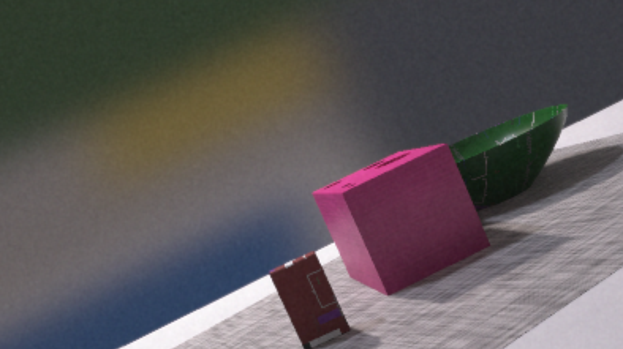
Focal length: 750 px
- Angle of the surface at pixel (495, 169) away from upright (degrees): 41
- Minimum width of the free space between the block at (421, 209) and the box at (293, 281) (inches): 1.7
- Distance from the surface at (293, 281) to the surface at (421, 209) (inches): 4.2
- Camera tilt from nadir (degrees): 87
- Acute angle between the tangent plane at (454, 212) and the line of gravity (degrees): 0
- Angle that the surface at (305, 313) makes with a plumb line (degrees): 0
